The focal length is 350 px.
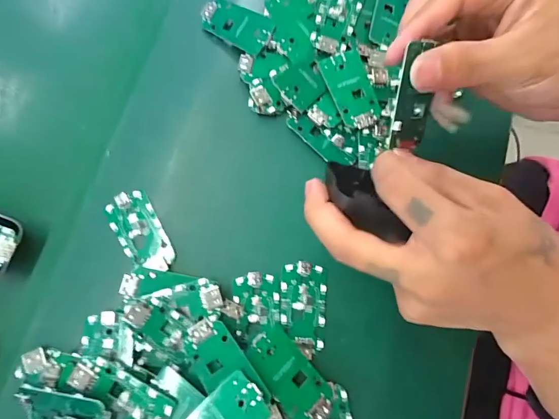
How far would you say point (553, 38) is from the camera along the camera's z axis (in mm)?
173

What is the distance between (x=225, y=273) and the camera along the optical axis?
0.248m

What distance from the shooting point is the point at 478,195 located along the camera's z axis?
7.15 inches

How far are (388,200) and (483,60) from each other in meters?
0.088

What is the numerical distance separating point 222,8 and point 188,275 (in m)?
0.216

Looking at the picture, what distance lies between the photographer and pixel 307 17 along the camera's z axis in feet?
0.918

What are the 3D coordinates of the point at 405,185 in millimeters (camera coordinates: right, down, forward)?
(61, -11, 169)

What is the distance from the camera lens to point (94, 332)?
223 millimetres

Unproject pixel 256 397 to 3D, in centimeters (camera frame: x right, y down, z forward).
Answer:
(-1.4, 11.1, 20.7)

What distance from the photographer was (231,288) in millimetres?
245

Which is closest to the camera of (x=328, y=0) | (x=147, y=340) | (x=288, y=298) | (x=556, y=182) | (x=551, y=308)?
(x=551, y=308)

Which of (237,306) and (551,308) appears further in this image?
(237,306)

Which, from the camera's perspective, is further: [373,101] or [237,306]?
[373,101]

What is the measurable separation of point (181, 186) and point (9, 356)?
0.558 ft

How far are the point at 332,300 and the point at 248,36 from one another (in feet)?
0.698

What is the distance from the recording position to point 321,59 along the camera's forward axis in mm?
272

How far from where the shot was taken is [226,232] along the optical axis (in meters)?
0.267

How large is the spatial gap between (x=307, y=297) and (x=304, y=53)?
0.615 ft

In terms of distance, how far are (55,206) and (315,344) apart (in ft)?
0.731

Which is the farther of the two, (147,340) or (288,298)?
(288,298)

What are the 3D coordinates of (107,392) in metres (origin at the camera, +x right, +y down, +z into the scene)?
(-0.104, 0.111, 0.211)

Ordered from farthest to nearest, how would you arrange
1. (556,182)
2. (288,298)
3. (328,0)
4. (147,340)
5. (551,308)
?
(556,182) → (328,0) → (288,298) → (147,340) → (551,308)

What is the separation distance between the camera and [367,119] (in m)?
0.260
